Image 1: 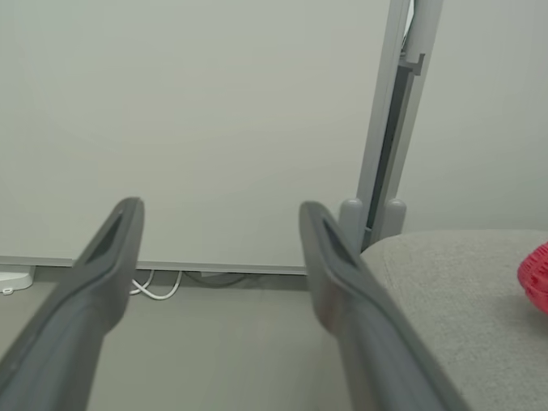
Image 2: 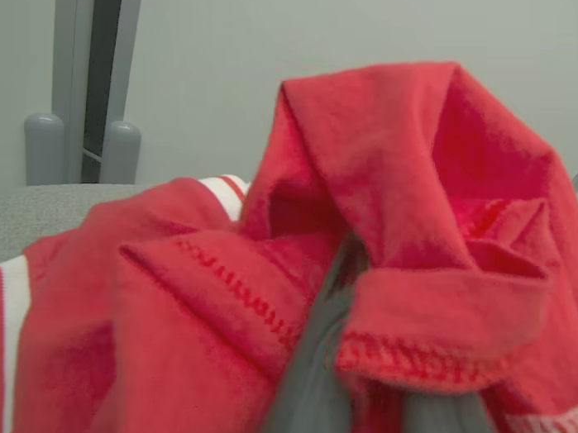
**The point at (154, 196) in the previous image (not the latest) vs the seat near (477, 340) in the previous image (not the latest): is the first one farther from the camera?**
yep

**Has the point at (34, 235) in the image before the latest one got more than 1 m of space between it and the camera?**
nope

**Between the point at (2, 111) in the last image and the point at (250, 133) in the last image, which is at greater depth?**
point at (250, 133) in the last image

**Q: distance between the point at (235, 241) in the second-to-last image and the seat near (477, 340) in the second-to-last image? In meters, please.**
0.534

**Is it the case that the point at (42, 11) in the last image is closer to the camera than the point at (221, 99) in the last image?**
yep

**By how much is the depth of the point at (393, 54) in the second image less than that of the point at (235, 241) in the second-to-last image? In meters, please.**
0.210

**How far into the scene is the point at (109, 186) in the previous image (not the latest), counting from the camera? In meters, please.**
0.721

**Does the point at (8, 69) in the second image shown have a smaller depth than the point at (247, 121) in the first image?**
yep

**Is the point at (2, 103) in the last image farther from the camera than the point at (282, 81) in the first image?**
nope

